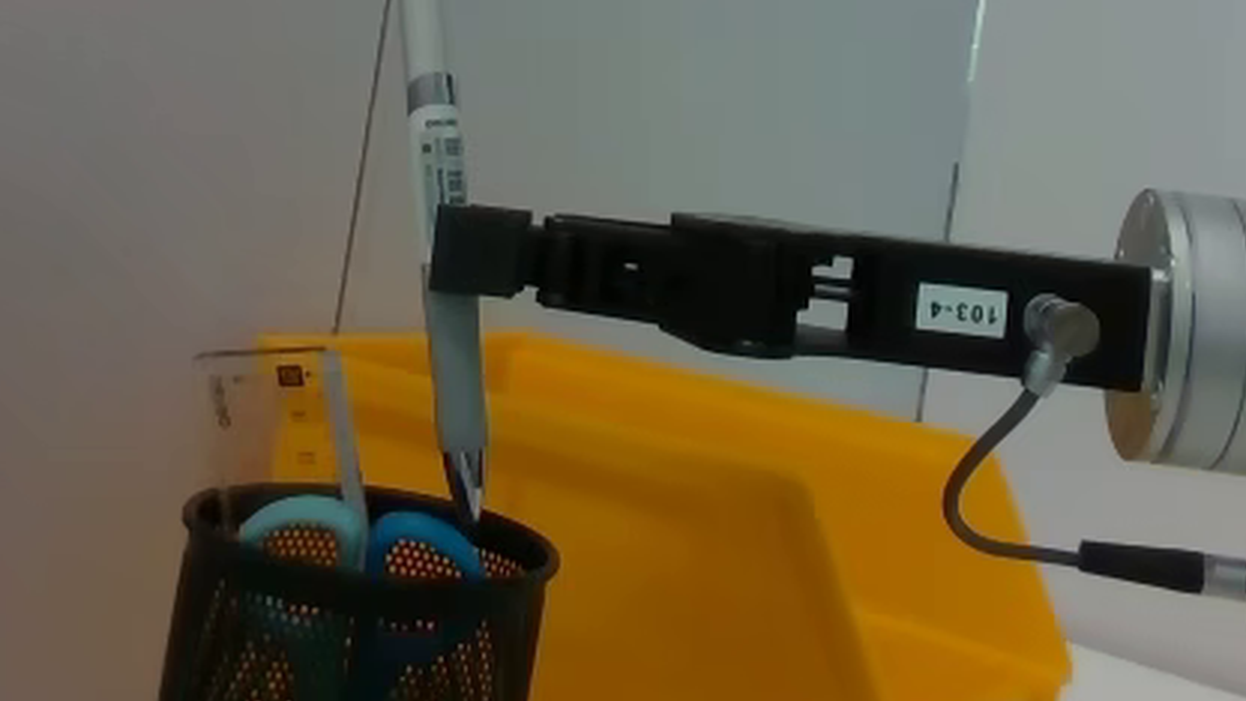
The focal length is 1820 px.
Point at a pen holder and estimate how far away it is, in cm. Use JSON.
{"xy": [318, 684], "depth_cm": 36.4}
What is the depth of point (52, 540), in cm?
51.5
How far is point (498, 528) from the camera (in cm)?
42.5
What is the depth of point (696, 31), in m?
0.731
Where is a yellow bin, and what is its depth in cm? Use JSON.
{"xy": [774, 627], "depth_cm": 45.7}
